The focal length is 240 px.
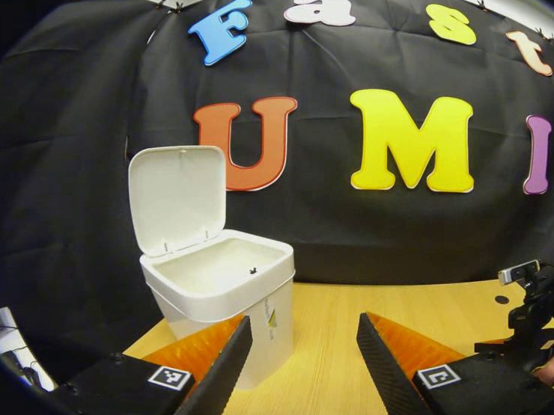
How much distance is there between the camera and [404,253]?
60.1cm

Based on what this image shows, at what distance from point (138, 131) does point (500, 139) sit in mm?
1121

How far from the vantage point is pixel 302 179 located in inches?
24.90

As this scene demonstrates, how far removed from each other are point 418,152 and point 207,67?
28.78 inches

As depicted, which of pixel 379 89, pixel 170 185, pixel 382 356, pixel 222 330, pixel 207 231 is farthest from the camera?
pixel 379 89

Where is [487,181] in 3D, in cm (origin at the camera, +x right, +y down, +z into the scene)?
(56.6, -9.4, 46.2)

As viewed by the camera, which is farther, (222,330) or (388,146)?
(388,146)

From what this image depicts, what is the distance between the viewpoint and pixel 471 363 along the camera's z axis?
0.160 ft

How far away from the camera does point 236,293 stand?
26.9cm

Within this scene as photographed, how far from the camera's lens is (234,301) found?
26.5 centimetres

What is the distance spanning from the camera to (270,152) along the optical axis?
644mm

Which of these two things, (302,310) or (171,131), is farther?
(171,131)

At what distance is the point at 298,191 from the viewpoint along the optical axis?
0.642m

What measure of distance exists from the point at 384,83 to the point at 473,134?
293 millimetres

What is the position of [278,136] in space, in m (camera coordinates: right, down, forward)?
(-0.001, -0.222, 0.632)

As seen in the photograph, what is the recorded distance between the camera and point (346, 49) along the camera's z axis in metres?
0.531

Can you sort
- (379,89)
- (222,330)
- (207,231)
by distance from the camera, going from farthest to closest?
(379,89)
(207,231)
(222,330)

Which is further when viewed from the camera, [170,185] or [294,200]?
[294,200]

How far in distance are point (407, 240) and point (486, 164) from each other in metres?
0.344

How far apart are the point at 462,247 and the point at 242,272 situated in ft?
2.017

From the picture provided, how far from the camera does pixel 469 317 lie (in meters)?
0.418

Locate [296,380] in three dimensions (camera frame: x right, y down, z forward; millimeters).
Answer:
(21, 377, 347)

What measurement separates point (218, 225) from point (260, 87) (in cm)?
47.1
